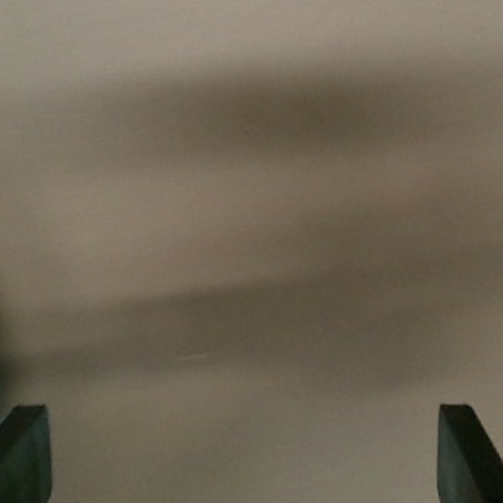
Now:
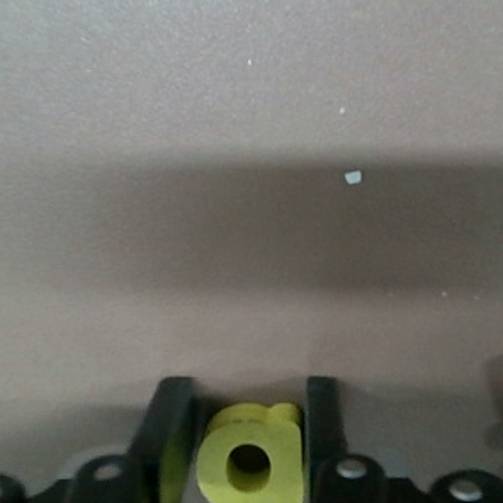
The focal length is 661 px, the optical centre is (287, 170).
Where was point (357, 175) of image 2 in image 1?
out of view
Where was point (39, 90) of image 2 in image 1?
out of view
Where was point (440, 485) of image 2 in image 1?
on the gripper
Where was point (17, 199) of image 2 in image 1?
out of view
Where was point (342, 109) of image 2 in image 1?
out of view
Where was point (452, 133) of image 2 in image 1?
out of view
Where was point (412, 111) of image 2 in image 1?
out of view
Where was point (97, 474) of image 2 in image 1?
on the gripper
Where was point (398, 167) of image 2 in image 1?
out of view
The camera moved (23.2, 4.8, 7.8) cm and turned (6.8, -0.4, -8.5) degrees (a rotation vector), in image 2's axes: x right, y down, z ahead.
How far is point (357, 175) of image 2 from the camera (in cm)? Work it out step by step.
Match in image 1: out of view, so can't triangulate
Estimated depth ≈ 14.9 cm
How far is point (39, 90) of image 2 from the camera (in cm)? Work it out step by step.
Match in image 1: out of view, so can't triangulate
Estimated depth ≈ 14.6 cm
